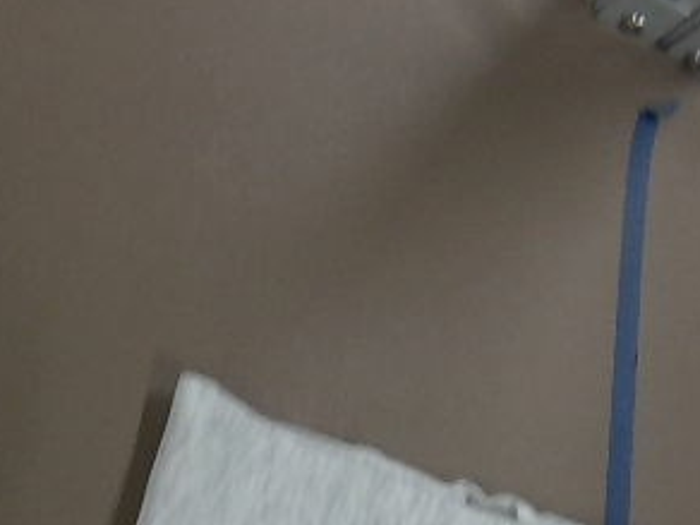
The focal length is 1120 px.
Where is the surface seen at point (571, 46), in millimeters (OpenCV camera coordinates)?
(77, -74, 404)

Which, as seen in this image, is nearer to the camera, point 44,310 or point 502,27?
point 44,310

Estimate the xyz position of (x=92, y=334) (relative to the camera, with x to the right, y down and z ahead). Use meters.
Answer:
(-0.065, 0.018, 0.278)

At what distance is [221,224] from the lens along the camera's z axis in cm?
30.8

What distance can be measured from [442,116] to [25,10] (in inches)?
5.20

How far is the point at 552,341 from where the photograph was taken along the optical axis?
35.5 centimetres

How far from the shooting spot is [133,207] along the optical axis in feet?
0.973

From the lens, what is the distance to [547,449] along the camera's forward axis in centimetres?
34.0

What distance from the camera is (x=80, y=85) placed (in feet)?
0.988

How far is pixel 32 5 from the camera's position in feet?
0.990

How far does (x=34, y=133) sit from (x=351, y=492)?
12.7 cm

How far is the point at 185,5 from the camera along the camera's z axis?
0.327 m

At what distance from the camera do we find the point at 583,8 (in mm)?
414

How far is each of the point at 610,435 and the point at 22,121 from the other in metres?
0.201

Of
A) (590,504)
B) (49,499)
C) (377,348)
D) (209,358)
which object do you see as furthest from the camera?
(590,504)

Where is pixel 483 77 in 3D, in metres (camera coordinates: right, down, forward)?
(0.043, -0.060, 0.376)

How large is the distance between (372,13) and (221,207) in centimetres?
9.1

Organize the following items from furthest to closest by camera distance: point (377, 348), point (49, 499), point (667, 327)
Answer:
1. point (667, 327)
2. point (377, 348)
3. point (49, 499)

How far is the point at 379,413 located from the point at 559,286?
85 mm

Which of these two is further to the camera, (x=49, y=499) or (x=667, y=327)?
(x=667, y=327)

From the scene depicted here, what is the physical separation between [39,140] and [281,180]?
70 mm

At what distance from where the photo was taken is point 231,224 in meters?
0.310

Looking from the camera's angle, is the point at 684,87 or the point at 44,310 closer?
the point at 44,310
